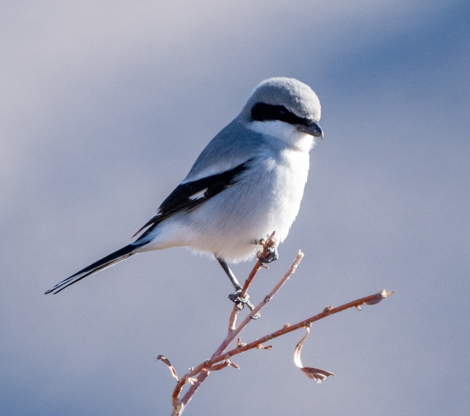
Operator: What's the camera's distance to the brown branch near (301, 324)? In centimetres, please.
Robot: Approx. 53.9 centimetres.
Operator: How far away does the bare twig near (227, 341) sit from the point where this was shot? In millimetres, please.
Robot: Approx. 556 millimetres.
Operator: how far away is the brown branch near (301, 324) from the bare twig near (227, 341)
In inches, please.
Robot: Approx. 2.0 inches.
